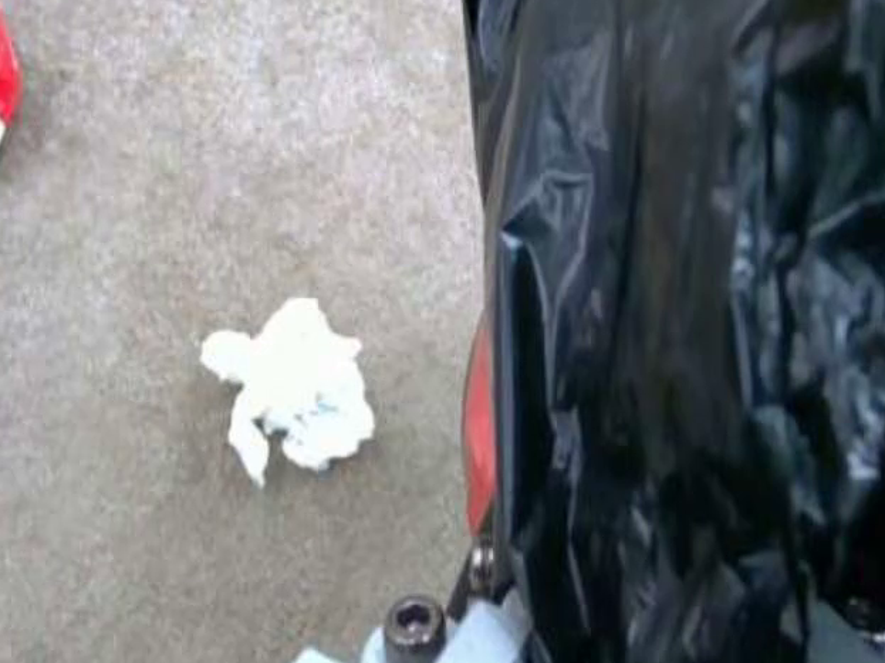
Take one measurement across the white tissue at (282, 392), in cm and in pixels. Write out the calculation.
True size ≈ 6.8 cm
Edges: (233, 410), (356, 367)
Apparent size = √((356 − 233)² + (410 − 367)²) = 130 px
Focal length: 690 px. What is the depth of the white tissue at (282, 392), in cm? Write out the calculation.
Distance = focal length × true size / apparent size = 690 × 6.8 / 130 = 36.1 cm
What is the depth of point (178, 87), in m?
0.46
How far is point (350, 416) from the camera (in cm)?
39.5
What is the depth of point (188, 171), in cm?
43.5
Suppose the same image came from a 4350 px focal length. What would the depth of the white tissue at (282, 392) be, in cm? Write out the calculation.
Distance = focal length × true size / apparent size = 4350 × 6.8 / 130 = 227.5 cm
